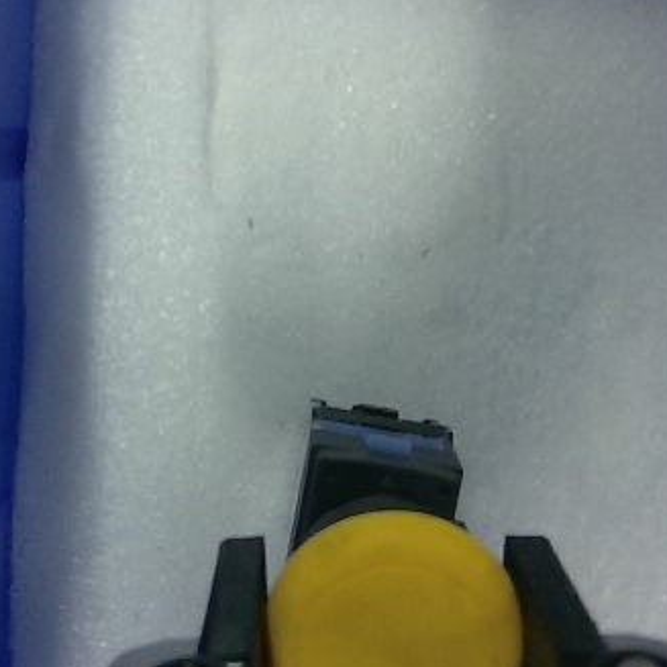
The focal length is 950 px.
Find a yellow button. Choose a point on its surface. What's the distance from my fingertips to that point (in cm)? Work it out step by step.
Where the fingertips would meet: pixel (382, 597), depth ~ 16.0 cm
Yellow button: pixel (392, 610), depth ~ 13.6 cm
Ahead = object depth - fingertip depth = 13.6 - 16.0 = -2.4 cm
Right of the fingertips ~ 0.0 cm
Down from the fingertips ~ -0.7 cm
Distance = sqrt(ahead**2 + right**2 + down**2) = sqrt((-2.4)**2 + 0.0**2 + (-0.7)**2) = 2.5 cm
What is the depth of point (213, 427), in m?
0.211
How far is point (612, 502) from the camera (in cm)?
21.4
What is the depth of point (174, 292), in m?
0.209
